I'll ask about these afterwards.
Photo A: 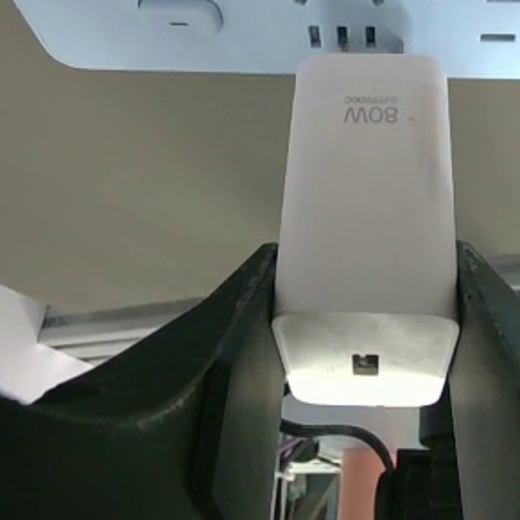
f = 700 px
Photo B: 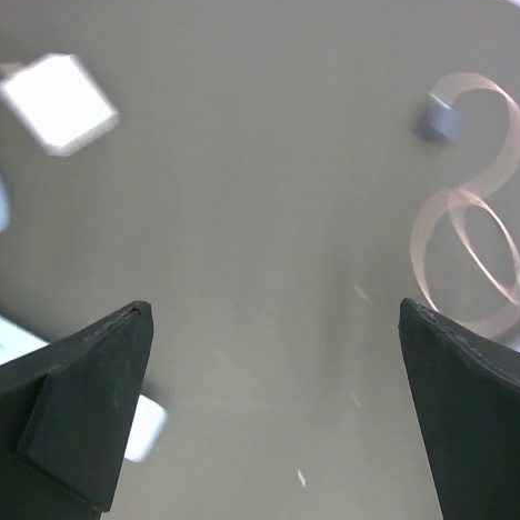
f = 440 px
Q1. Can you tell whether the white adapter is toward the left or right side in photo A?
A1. right

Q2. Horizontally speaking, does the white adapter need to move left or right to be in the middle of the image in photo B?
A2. right

